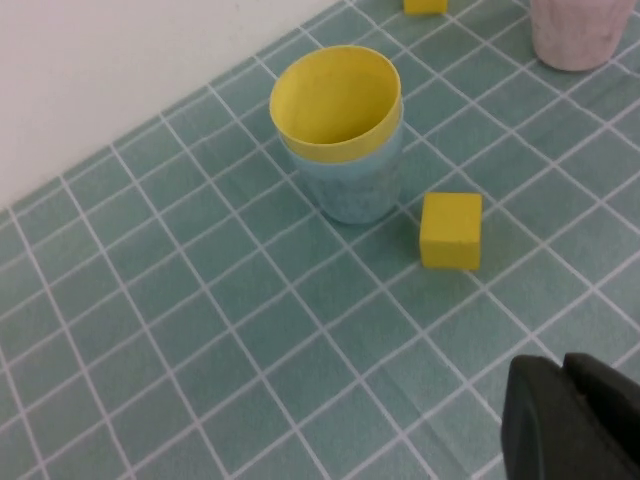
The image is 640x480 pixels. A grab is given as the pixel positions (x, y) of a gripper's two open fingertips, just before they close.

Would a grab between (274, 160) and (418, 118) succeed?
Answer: Yes

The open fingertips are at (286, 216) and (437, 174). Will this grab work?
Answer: No

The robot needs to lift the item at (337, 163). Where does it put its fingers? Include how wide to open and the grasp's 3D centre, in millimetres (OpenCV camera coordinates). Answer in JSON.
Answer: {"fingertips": [[270, 145], [414, 105]], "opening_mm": 90, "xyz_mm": [12, -73, 368]}

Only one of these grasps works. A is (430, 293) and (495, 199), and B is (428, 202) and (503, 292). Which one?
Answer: A

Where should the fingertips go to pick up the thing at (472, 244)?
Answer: [[412, 293], [490, 191]]

